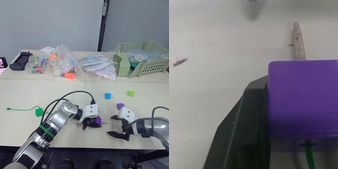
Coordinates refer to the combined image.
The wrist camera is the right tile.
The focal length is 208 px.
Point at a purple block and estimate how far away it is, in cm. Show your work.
Location: (308, 98)
Endpoints: (308, 60), (310, 138)
Span in the image = sqrt((310 - 308)^2 + (138 - 60)^2) = 78 px
Actual span ≈ 2.8 cm
Distance = focal length * actual span / span in the image = 208 * 2.8 / 78 = 7.5 cm
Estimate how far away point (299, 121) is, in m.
0.07
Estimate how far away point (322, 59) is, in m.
0.11
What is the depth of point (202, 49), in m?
0.11
